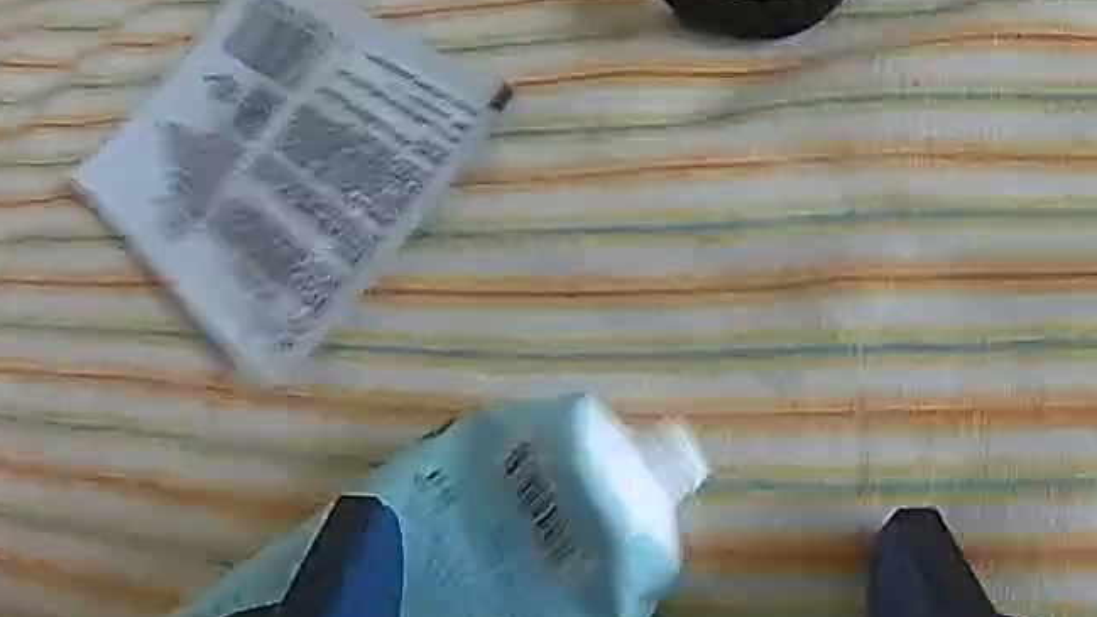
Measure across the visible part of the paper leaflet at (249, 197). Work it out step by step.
Real size ≈ 6.0 cm
Endpoints: (170, 292), (390, 29)
Size in the image = √((390 − 170)² + (292 − 29)²) = 343 px
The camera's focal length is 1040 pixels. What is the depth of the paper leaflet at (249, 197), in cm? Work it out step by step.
Distance from the camera = focal length × real size ÷ size in the image = 1040 × 6.0 ÷ 343 = 18.2 cm
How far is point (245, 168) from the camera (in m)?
0.174
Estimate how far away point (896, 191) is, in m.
0.138
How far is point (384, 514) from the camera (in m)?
0.110
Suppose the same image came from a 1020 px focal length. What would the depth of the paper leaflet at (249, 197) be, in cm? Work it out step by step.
Distance from the camera = focal length × real size ÷ size in the image = 1020 × 6.0 ÷ 343 = 17.8 cm
